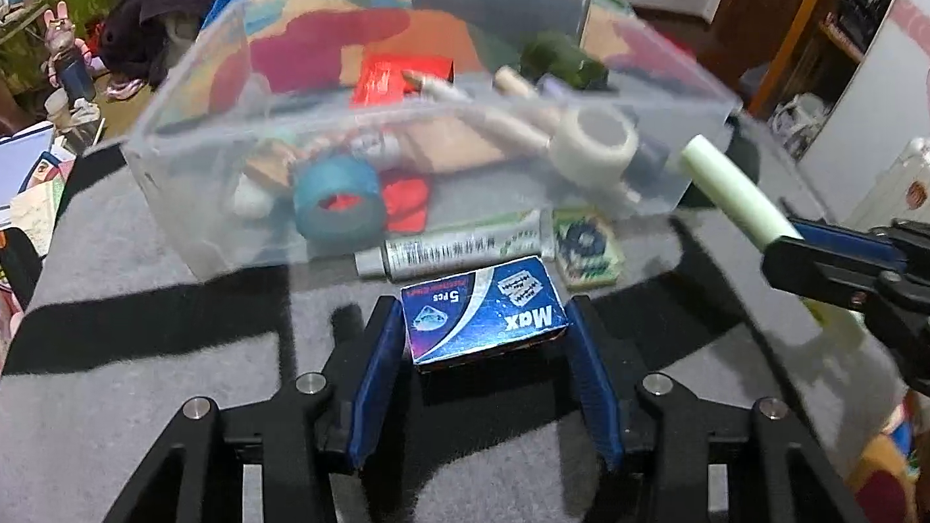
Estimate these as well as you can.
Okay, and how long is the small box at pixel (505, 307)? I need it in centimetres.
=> close to 4.7 cm
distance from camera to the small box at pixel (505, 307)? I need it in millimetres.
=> Maybe 119 mm.
